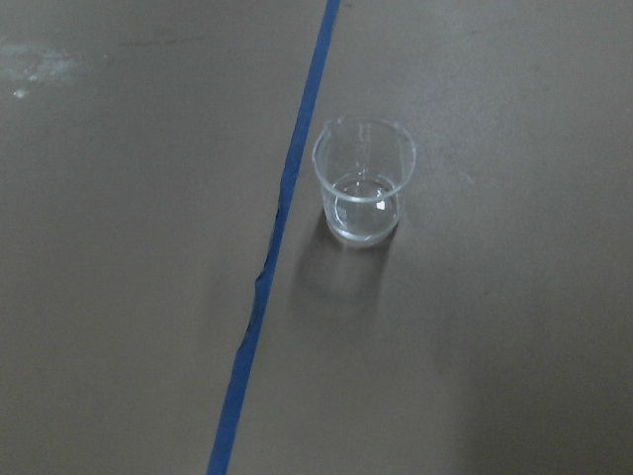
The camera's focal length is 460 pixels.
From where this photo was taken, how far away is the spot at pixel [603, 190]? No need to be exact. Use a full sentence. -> From where the picture was taken, the spot at pixel [603, 190] is about 27 cm away.
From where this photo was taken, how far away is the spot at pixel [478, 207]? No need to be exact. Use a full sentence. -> From where the picture was taken, the spot at pixel [478, 207] is about 27 cm away.
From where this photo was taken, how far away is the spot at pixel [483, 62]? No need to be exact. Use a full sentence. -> From where the picture was taken, the spot at pixel [483, 62] is about 31 cm away.
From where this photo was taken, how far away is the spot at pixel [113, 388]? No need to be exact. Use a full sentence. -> From where the picture was taken, the spot at pixel [113, 388] is about 25 cm away.
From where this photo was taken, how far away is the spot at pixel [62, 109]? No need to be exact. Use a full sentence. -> From where the picture was taken, the spot at pixel [62, 109] is about 32 cm away.
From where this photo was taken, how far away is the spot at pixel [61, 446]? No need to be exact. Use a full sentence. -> From where the picture was taken, the spot at pixel [61, 446] is about 24 cm away.
